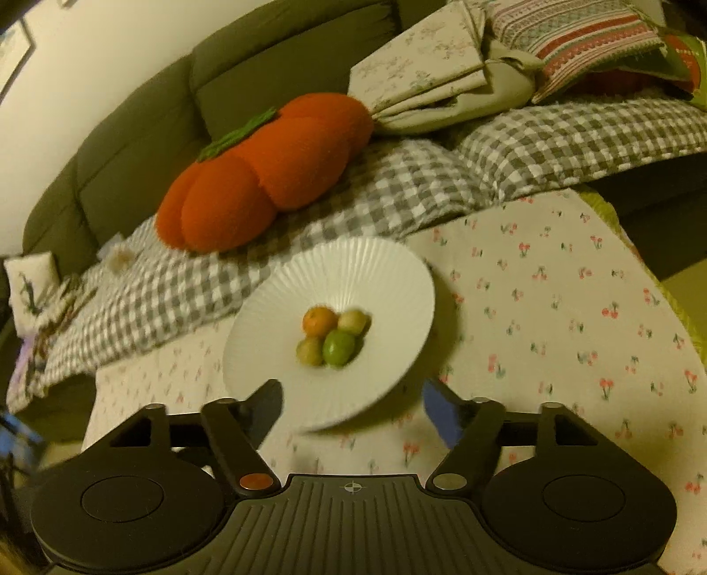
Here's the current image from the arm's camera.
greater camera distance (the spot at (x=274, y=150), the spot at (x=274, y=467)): the spot at (x=274, y=150)
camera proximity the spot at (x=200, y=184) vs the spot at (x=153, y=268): the spot at (x=200, y=184)
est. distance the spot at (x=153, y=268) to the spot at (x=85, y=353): 10 inches
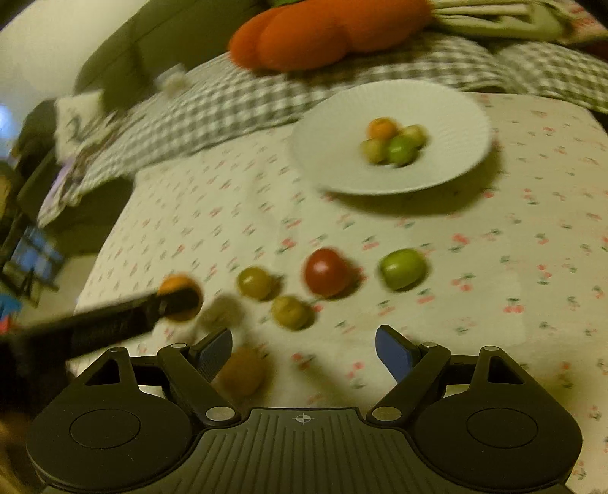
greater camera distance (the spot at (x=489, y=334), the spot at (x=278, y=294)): the spot at (x=278, y=294)
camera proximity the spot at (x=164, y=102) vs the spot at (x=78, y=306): the spot at (x=78, y=306)
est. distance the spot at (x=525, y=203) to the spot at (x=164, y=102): 35 inches
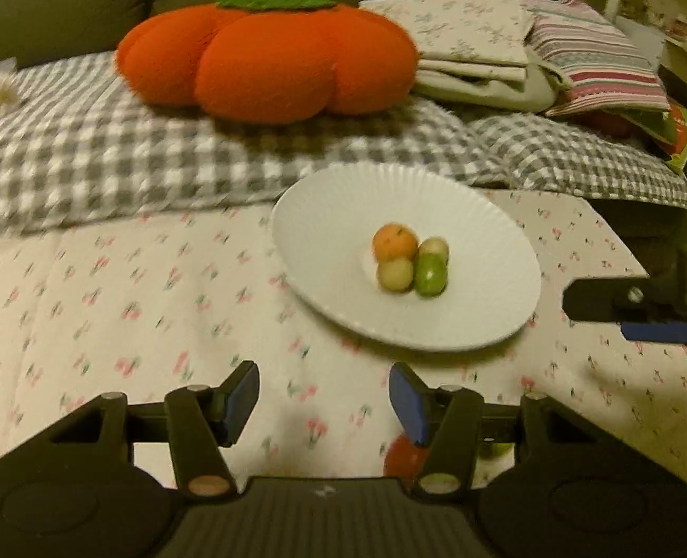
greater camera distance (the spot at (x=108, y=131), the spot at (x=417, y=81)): the spot at (x=417, y=81)
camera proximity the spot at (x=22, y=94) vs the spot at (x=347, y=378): the spot at (x=347, y=378)
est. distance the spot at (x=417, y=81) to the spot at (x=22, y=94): 26 inches
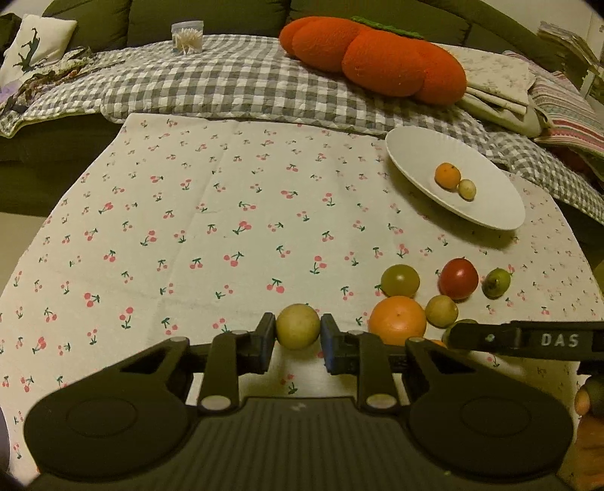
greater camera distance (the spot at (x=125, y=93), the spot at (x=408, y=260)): the spot at (x=125, y=93)
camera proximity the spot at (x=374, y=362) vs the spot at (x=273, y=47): the spot at (x=374, y=362)
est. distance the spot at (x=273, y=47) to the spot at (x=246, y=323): 26 inches
